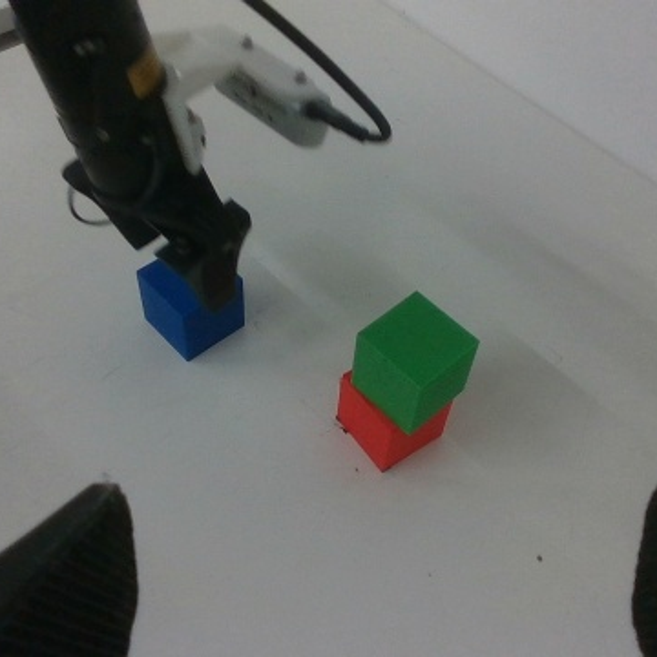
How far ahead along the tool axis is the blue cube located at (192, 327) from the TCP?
407 millimeters more.
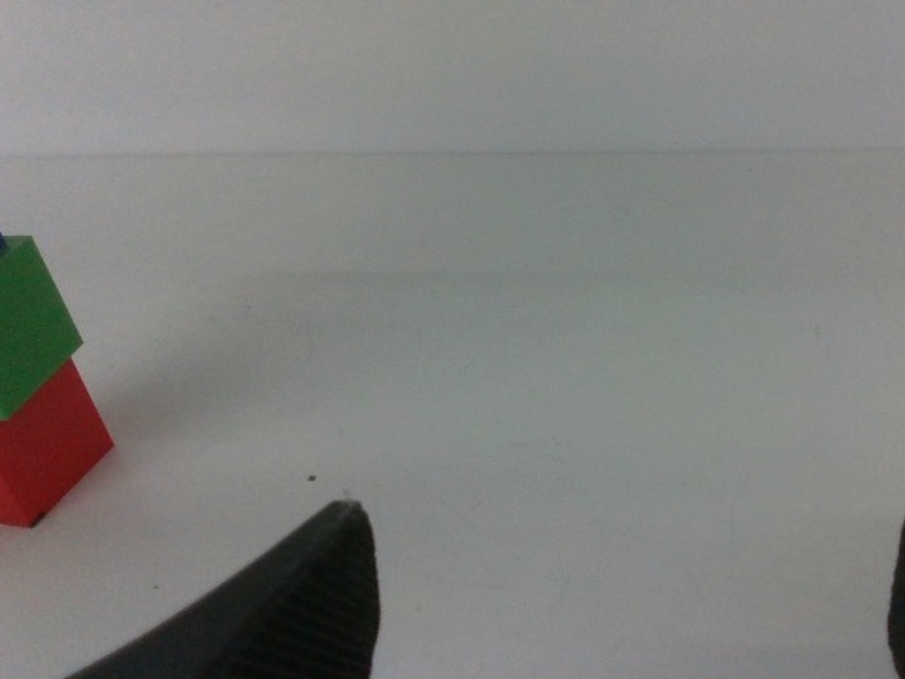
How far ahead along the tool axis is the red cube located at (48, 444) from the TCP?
203 millimeters more.
